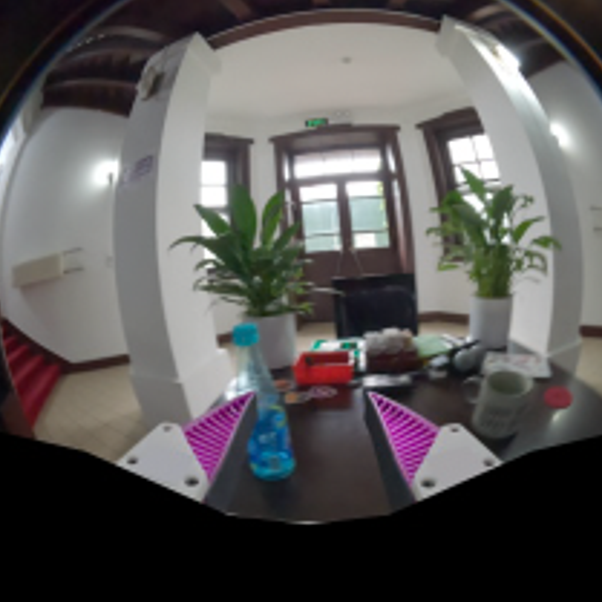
1. Point to a dark-framed door.
(347, 200)
